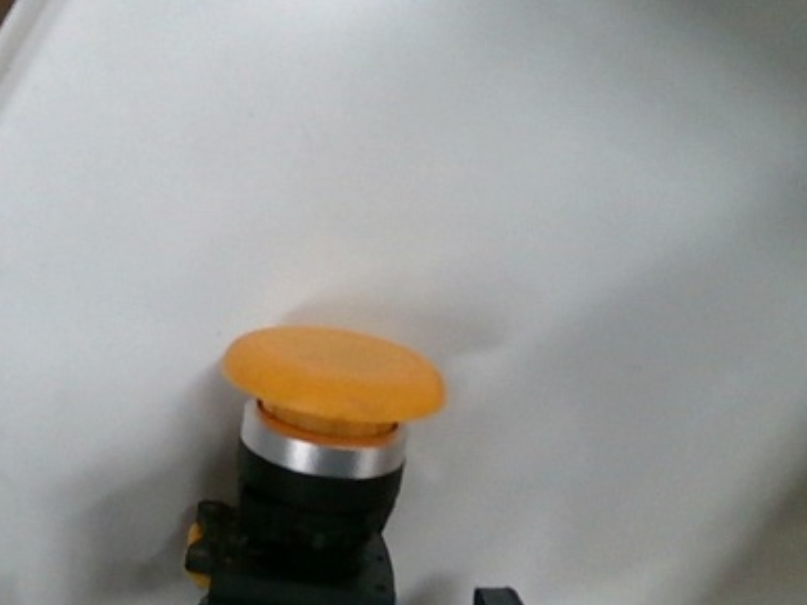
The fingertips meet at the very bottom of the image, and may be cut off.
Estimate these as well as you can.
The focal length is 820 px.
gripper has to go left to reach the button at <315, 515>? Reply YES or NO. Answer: NO
